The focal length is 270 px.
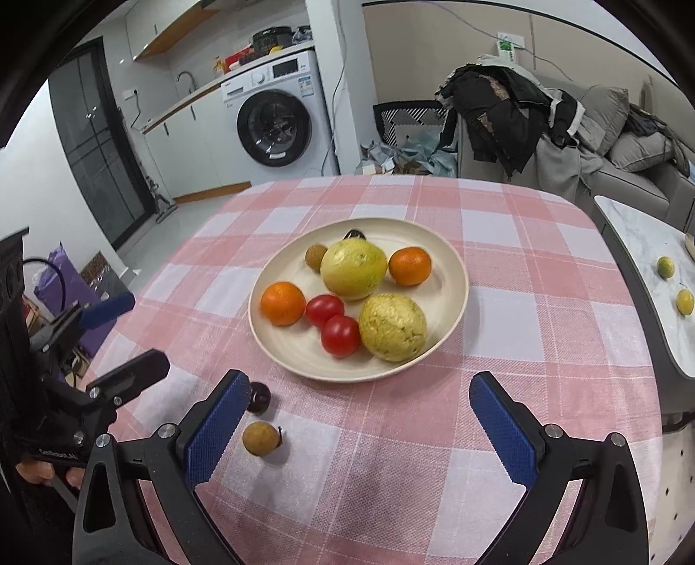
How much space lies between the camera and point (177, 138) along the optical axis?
1.391m

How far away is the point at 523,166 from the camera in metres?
0.775

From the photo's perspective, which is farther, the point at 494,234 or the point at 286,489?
the point at 494,234

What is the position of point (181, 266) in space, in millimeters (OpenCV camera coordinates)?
(-286, -57, 353)

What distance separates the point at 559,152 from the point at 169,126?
245.0 cm

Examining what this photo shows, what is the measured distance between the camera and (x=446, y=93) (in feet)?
2.568

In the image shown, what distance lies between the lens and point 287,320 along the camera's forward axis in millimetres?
226

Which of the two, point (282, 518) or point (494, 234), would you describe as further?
point (494, 234)

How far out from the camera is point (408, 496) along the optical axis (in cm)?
13.3

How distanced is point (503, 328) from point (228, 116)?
1.704 m

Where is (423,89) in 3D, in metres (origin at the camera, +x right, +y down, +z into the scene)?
(0.393, -1.323, 1.240)

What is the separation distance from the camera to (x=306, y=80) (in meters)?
0.933

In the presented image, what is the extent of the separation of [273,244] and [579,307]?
14.72 inches

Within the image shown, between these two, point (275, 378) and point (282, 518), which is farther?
point (275, 378)

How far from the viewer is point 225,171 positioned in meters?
1.552

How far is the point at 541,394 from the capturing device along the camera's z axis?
15.8 cm

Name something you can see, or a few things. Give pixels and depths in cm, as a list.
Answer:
- smooth cream plate (451, 260): 23.6 cm

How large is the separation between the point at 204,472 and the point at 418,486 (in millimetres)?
131
